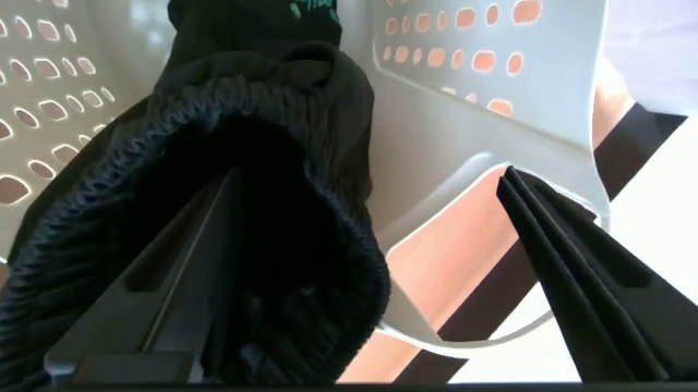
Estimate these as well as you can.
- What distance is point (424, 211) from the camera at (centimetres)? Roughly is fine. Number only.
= 26
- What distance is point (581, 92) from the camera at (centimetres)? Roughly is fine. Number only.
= 22
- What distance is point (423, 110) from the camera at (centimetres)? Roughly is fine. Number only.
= 32
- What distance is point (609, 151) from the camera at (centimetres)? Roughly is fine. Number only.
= 62
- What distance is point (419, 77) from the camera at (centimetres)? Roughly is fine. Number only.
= 35
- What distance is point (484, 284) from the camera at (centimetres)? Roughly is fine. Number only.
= 68
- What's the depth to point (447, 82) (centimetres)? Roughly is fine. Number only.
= 32
